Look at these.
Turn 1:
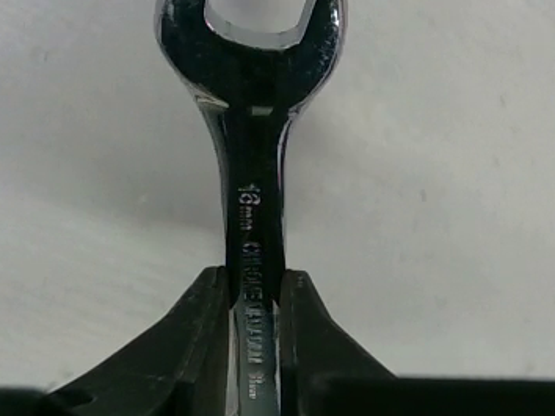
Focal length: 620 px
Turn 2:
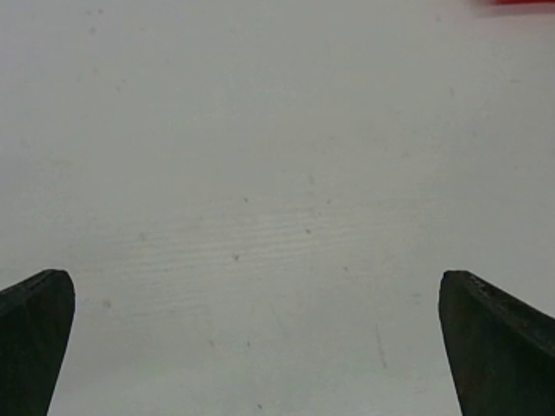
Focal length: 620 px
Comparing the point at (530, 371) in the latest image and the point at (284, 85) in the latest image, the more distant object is the point at (284, 85) in the latest image.
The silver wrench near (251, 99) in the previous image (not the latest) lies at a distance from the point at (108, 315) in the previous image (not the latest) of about 9.1cm.
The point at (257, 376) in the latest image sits 38.3cm from the camera.
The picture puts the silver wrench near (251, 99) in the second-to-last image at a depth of 11.1cm.
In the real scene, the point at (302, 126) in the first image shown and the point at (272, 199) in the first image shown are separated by 3.3cm, point to point.
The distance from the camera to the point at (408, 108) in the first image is 15.0cm.
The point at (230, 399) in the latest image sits 37.5cm from the camera.
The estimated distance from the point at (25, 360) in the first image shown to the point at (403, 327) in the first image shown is 11.3cm.
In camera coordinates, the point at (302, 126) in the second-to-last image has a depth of 15.0cm.
